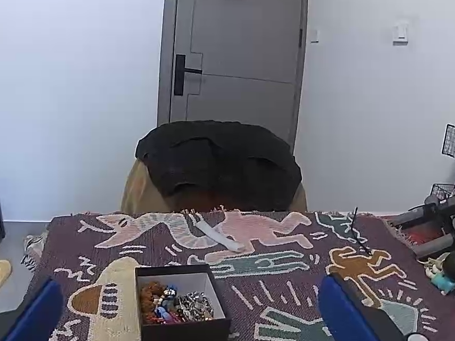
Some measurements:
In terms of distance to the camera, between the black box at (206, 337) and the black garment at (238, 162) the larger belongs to the black garment.
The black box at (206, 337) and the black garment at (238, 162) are 61.4 cm apart.
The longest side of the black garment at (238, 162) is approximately 48.6 cm.
